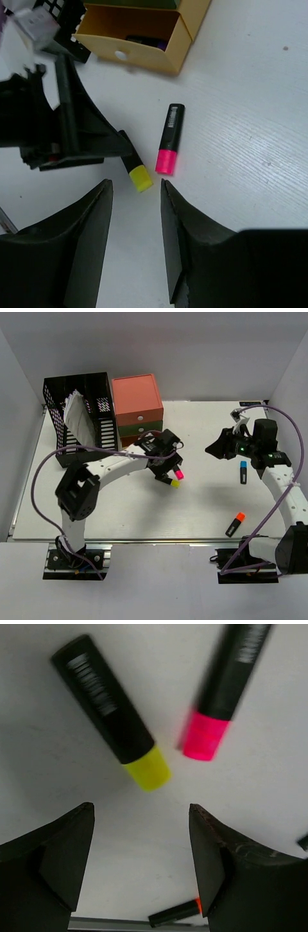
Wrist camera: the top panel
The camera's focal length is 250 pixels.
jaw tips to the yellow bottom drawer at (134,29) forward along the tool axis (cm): 37.9
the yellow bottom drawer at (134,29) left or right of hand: left
